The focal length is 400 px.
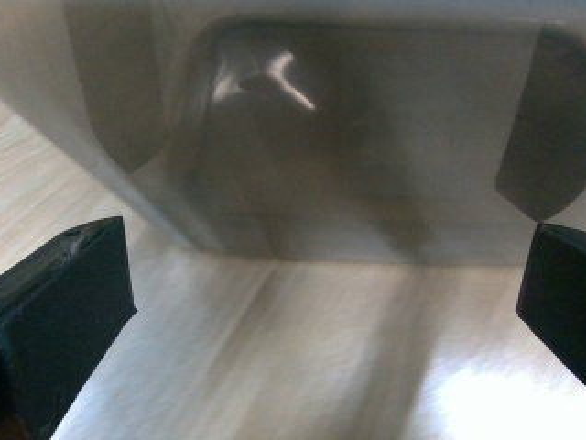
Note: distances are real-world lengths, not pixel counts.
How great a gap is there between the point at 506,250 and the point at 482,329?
0.03 meters

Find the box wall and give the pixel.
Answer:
(376, 138)

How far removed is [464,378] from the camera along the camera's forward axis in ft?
0.42

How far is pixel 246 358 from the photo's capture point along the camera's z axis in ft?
0.42

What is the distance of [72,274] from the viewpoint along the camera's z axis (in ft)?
0.22

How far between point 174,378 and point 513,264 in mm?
121

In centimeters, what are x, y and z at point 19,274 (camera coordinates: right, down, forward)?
(-4.4, 0.9, 6.3)

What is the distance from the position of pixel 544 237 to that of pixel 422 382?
0.221 ft

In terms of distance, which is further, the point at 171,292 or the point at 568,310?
the point at 171,292

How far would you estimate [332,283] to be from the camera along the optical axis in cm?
14.0

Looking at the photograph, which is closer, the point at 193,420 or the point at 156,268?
the point at 193,420

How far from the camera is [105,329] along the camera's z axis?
7.7 centimetres

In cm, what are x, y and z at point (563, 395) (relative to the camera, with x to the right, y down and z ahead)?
(8.5, 5.5, 12.5)

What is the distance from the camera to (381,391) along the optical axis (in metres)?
0.12

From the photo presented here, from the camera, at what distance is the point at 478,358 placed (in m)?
0.13

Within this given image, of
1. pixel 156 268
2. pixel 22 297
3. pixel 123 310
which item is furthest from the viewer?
pixel 156 268

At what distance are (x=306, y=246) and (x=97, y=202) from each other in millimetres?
82

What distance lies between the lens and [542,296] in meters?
0.08
